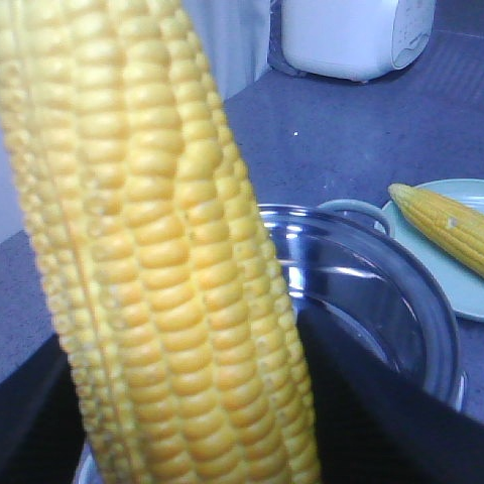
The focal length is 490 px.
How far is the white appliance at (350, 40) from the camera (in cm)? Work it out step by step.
Real size ≈ 22.5 cm
Endpoints: (282, 40), (428, 40)
Size in the image = 428 − 282 = 146 px
Distance from the camera = focal length × real size / size in the image = 490 × 22.5 / 146 = 75.5 cm
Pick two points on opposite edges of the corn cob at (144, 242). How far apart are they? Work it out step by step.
Real size ≈ 4.3 cm
Endpoints: (40, 273), (257, 210)
Size in the image = √((257 − 40)² + (273 − 210)²) = 226 px
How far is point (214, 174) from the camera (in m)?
0.09
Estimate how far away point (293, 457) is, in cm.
9.2
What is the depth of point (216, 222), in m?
0.09
